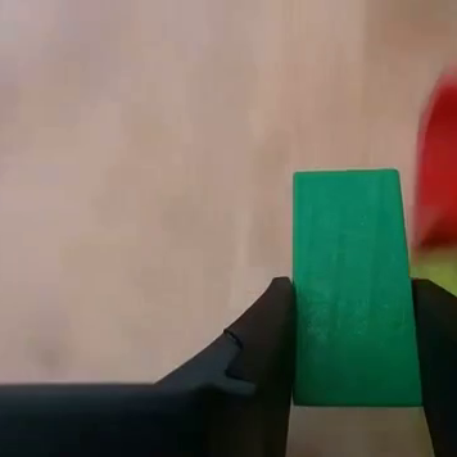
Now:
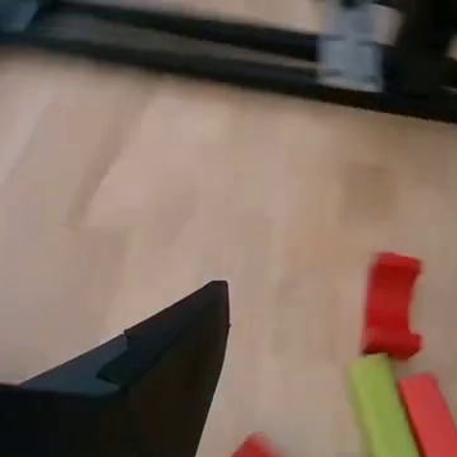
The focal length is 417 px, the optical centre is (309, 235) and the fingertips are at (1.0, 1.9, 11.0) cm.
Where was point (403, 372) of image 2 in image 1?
out of view
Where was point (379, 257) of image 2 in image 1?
[449, 75]
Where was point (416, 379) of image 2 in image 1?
out of view
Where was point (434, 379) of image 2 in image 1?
out of view
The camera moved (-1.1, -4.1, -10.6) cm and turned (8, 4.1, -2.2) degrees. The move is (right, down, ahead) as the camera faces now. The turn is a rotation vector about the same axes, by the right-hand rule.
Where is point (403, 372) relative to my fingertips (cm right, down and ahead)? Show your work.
Match in image 1: out of view, so can't triangulate
Estimated depth ≈ 26.1 cm
Right of the camera ≈ 6.0 cm
Down from the camera ≈ 8.7 cm
From the fingertips = (right, down, depth) − fingertips = (6.0, 8.7, 26.1) − (1.0, 1.9, 11.0) = (5.0, 6.8, 15.1) cm
Would the fingertips close on that exact spot? no
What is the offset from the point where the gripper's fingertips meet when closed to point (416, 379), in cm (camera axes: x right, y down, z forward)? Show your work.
Match in image 1: out of view, so can't triangulate
Estimated depth ≈ 24.7 cm
Right of the camera = (x − centre x) × depth / focal length = (416 − 309) × 24.7 / 417 = 6.3 cm
Down from the camera = (y − centre y) × depth / focal length = (379 − 235) × 24.7 / 417 = 8.5 cm
From the fingertips = (right, down, depth) − fingertips = (6.3, 8.5, 24.7) − (1.0, 1.9, 11.0) = (5.3, 6.6, 13.7) cm
Would the fingertips close on that exact spot? no
